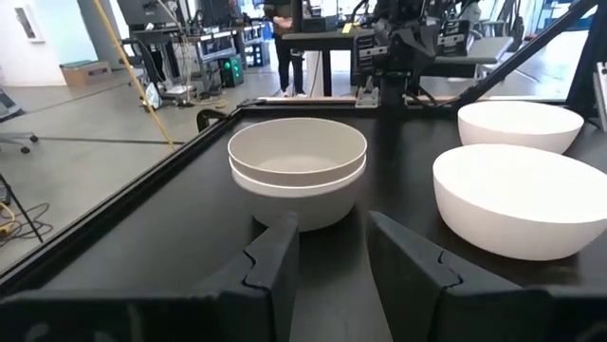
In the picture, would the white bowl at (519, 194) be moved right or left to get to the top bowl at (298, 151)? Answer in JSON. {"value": "left"}
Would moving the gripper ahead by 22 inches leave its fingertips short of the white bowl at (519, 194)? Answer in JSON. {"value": false}
